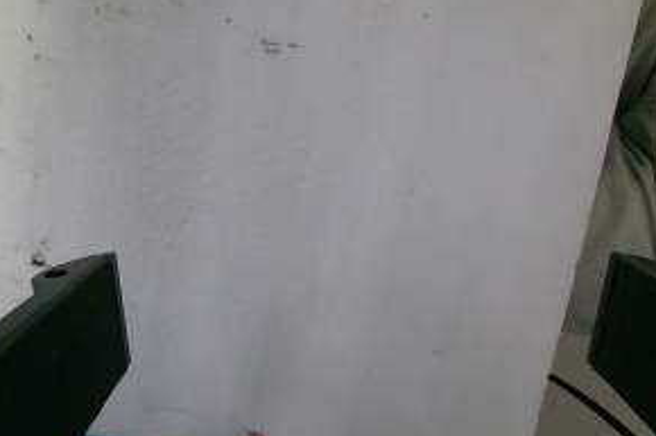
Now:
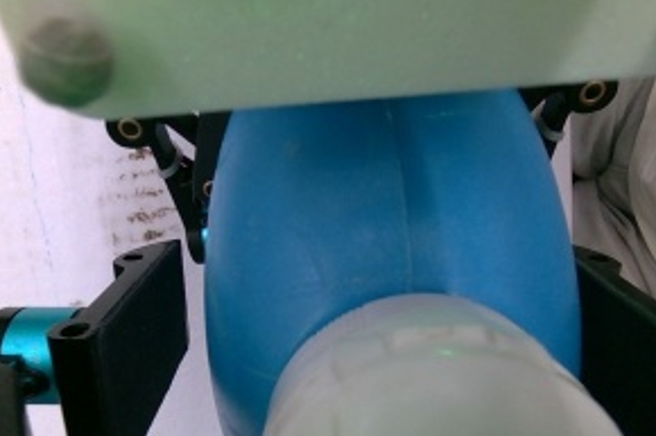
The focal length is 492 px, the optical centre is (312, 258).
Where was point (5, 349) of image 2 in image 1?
on the gripper
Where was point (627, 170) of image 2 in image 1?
out of view
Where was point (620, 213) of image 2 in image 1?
[640, 150]
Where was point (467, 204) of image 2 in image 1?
out of view
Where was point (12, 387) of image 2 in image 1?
on the gripper
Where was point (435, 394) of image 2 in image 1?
out of view
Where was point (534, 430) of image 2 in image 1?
out of view
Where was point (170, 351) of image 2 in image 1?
on the gripper
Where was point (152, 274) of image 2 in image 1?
on the gripper
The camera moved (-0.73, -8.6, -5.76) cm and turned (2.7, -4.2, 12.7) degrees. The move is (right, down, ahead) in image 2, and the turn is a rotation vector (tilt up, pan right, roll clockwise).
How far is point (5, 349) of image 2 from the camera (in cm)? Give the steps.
Same point in image 1: it moves with the camera, so can't triangulate
Depth by eye ~ 8.1 cm
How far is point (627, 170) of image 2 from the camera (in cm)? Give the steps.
Same point in image 1: out of view, so can't triangulate
Depth by eye ~ 40.1 cm
